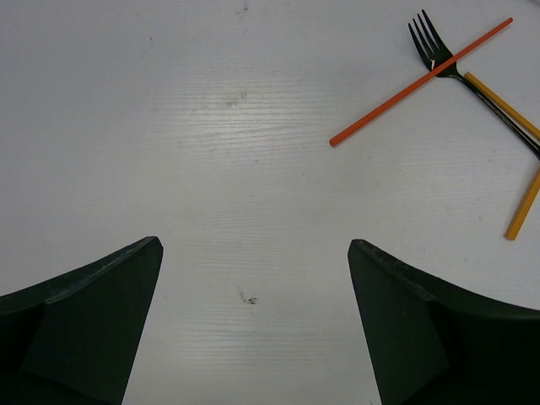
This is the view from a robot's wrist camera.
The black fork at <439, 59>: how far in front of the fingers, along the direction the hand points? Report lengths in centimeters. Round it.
20
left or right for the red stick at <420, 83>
right
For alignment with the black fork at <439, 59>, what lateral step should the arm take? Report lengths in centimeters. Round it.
16 to the right
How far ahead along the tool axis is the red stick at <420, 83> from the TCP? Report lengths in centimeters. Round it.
19
